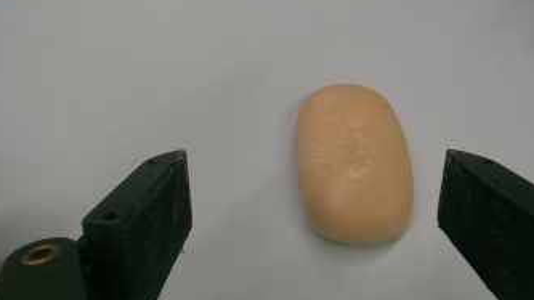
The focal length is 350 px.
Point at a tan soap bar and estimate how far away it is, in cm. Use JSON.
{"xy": [355, 178], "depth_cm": 16.5}
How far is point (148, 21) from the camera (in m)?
0.26
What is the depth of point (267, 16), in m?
0.26
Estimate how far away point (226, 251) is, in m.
0.17
